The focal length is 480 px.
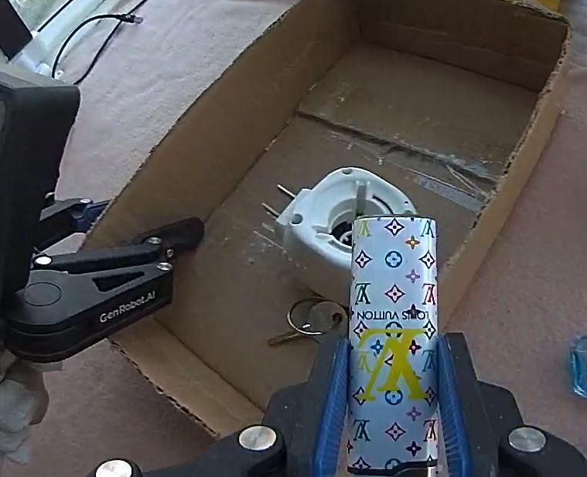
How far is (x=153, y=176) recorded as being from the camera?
260 mm

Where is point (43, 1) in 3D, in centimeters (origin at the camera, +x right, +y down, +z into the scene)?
(-33.7, -29.2, 50.0)

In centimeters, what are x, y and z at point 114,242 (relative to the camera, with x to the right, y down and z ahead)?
(-10.0, 0.3, 25.3)

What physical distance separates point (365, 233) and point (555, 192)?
165 millimetres

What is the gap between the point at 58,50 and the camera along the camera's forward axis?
1.622ft

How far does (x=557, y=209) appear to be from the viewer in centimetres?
22.7

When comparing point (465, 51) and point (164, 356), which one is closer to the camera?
point (164, 356)

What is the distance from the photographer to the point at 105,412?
263 millimetres

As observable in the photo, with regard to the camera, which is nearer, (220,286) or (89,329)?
(89,329)

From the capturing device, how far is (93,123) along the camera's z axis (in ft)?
1.326

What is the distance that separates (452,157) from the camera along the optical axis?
0.257m

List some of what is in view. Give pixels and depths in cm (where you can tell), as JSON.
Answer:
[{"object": "box", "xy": [533, 144]}, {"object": "lighter", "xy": [394, 361], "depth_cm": 11.5}]

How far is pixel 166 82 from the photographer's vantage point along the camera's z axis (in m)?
0.394

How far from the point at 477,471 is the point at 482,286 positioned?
16.7cm

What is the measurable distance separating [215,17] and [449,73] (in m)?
0.246

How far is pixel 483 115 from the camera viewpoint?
26.3 cm

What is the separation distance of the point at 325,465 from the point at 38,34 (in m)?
0.554

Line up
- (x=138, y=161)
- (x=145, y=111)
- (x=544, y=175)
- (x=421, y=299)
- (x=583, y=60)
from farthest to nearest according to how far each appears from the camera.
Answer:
(x=145, y=111), (x=138, y=161), (x=583, y=60), (x=544, y=175), (x=421, y=299)
